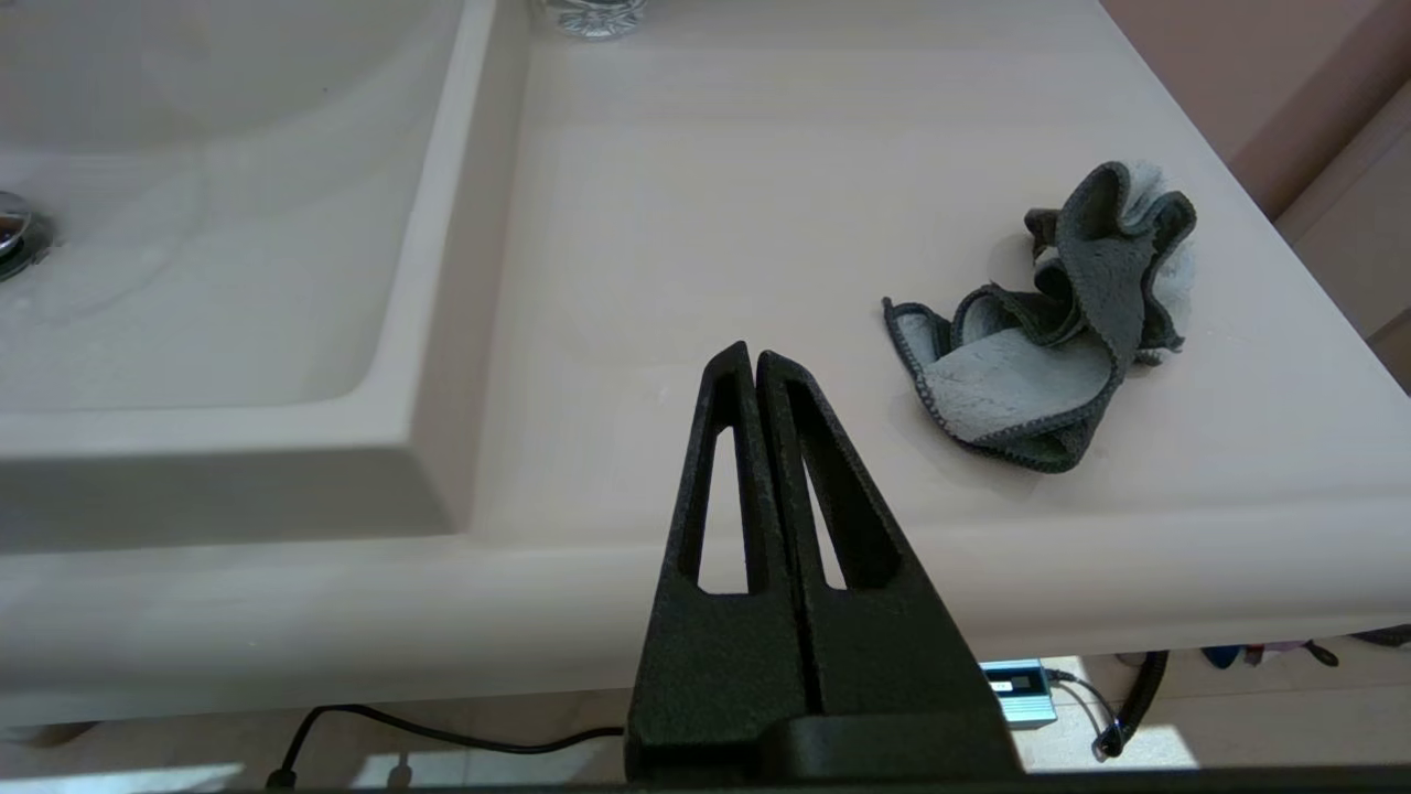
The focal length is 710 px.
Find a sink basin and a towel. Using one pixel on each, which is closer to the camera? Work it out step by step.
Sink basin: at (197, 220), depth ~ 39.8 cm
Towel: at (1047, 341), depth ~ 26.1 cm
Depths: 26.1 < 39.8
Closer to the camera: towel
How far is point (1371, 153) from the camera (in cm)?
67.3
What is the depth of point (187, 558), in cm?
22.7
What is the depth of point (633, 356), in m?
0.295
